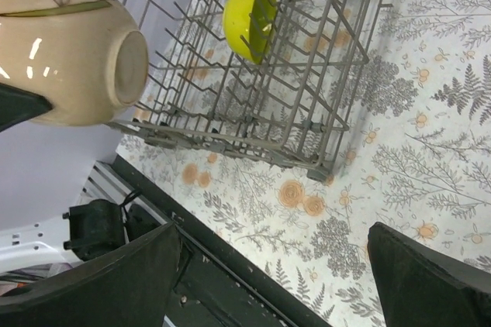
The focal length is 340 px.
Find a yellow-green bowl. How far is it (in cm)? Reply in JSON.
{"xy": [254, 12], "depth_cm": 44.3}
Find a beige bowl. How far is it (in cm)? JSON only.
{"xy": [69, 49], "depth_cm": 21.1}
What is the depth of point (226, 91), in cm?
59.4
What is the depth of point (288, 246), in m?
0.456
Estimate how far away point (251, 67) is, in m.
0.572
